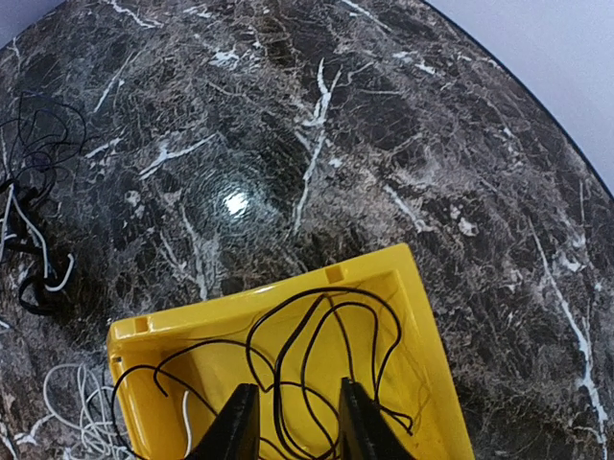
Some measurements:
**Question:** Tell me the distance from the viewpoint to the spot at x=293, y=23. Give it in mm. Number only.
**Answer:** 295

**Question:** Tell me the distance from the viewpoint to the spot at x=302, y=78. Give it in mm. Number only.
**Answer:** 268

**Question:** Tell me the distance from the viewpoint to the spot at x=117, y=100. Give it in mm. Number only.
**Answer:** 275

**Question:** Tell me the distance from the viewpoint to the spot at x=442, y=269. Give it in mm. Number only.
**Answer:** 210

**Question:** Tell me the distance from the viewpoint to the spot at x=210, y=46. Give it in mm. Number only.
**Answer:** 290

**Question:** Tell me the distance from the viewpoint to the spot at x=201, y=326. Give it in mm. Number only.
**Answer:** 132

